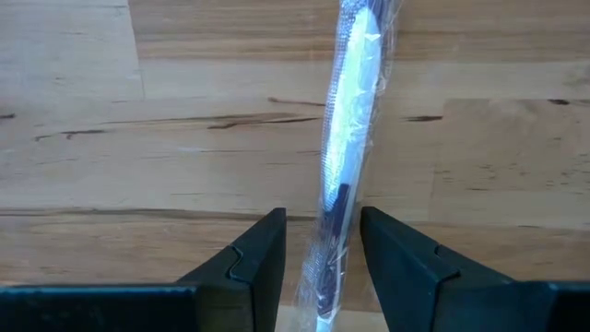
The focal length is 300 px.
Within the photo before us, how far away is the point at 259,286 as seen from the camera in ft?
0.207

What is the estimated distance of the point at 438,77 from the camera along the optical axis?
0.091 meters

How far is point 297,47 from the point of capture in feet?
0.306

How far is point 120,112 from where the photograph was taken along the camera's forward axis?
10.8 centimetres

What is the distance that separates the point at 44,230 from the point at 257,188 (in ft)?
0.331

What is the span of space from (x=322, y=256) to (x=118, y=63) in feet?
0.328

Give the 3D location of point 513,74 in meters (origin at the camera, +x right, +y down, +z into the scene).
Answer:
(0.063, -0.027, 0.088)

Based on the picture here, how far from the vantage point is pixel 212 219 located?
0.388ft

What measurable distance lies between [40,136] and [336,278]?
5.01 inches

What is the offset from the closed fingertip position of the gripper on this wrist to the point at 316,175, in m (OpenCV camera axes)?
(-0.005, -0.015, -0.002)

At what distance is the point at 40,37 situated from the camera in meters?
0.102

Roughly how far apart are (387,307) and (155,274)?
10.1 cm

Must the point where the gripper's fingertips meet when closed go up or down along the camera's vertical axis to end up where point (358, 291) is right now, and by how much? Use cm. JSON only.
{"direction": "down", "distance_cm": 3.3}

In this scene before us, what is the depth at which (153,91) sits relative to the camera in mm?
104

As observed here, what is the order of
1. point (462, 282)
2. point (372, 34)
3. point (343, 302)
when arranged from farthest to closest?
point (343, 302) → point (372, 34) → point (462, 282)

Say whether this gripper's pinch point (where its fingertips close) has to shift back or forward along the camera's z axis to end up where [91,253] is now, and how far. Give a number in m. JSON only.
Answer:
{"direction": "forward", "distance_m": 0.023}

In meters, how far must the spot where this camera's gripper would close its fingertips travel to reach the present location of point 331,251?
0.013

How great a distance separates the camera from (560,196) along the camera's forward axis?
99 mm

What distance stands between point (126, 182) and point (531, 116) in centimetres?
14.4

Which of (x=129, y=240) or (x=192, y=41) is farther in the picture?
(x=129, y=240)

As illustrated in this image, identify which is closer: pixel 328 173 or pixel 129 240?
pixel 328 173

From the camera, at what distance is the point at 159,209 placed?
120 millimetres

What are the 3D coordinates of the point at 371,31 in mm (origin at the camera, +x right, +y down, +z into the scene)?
(20, -39, 86)

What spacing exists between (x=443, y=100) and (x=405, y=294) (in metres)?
0.059

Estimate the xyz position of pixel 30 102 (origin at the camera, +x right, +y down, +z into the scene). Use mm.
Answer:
(-101, -24, 111)

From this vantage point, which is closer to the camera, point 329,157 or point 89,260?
point 329,157

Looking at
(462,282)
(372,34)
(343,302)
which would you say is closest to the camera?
(462,282)
